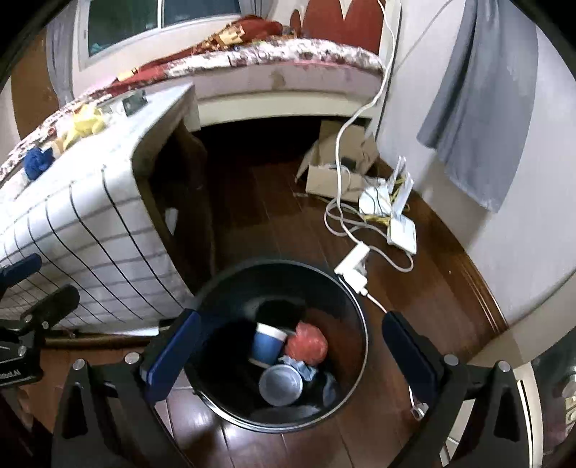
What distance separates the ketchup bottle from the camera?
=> can't see any ketchup bottle
Give a pixel on the black bin, and its distance along the optical axis in cm.
=> (346, 299), 29.5 cm
Point to a red wad.
=> (308, 346)
